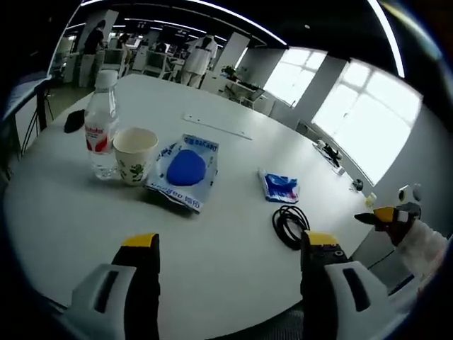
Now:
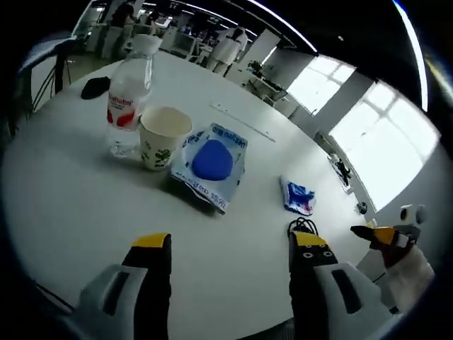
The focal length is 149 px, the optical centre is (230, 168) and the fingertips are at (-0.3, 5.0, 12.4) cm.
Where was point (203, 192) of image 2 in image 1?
[176, 197]
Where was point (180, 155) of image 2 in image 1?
[155, 168]
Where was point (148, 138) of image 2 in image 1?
[122, 157]
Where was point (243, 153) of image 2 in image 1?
[215, 156]
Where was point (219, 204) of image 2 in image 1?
[193, 205]
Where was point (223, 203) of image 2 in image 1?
[197, 204]
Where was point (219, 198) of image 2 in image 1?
[193, 200]
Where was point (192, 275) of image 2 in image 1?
[178, 274]
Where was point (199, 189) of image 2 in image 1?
[173, 194]
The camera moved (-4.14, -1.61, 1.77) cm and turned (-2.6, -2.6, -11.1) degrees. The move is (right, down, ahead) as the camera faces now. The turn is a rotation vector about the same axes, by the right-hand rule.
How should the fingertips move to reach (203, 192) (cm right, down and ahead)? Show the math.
Same point in image 1: (176, 197)
Lens distortion: too large to triangulate
Estimated depth ≈ 21.0 cm
Right of the camera = (x − centre x) × depth / focal length = (203 − 230) × 21.0 / 149 = -3.8 cm
Down from the camera = (y − centre y) × depth / focal length = (192 − 168) × 21.0 / 149 = 3.4 cm
From the fingertips = (right, down, depth) − fingertips = (-3.8, 3.4, 21.0) − (-0.3, 5.0, 12.4) = (-3.5, -1.6, 8.6) cm
Would the fingertips close on that exact spot? no
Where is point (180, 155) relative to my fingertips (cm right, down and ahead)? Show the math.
Same point in image 1: (155, 168)
Lens distortion: too large to triangulate
Estimated depth ≈ 24.7 cm
Right of the camera ≈ -8.6 cm
Down from the camera ≈ -2.3 cm
From the fingertips = (right, down, depth) − fingertips = (-8.6, -2.3, 24.7) − (-0.3, 5.0, 12.4) = (-8.3, -7.3, 12.3) cm
Would the fingertips close on that exact spot? no
